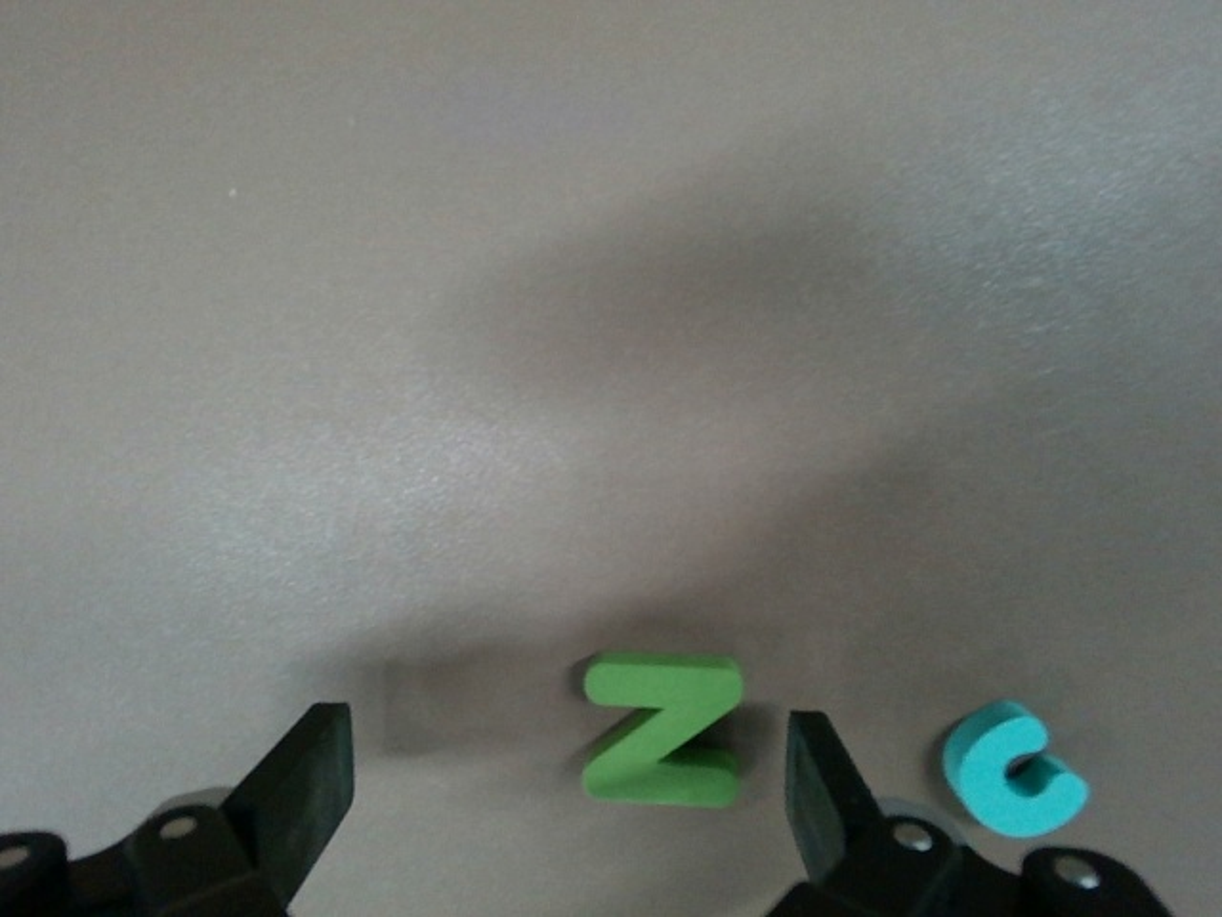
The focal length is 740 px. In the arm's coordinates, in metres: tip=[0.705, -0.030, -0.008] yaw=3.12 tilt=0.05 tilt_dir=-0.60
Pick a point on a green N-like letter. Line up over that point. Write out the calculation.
Green N-like letter: pixel (642, 763)
Where the gripper would land: (570, 746)
Gap right in the picture ≈ 0.017 m
Gap up in the picture ≈ 0.002 m
Picture right, in the arm's axes = (cos(yaw), sin(yaw)) = (cos(3.12), sin(3.12)) = (-1.000, 0.022)
Picture up, in the arm's axes = (-sin(yaw), cos(yaw)) = (-0.022, -1.000)
Move = gap right × picture right + gap up × picture up = 0.017 × (-1.000, 0.022) + 0.002 × (-0.022, -1.000) = (-0.017, -0.002) m
Goal = tip + move = (0.705, -0.030) + (-0.017, -0.002) = (0.688, -0.032) m
Length of the move = √((-0.017)² + (-0.002)²) = 0.017 m
Lined up before the move (within 0.02 m)? 0.017 < 0.02, so yes
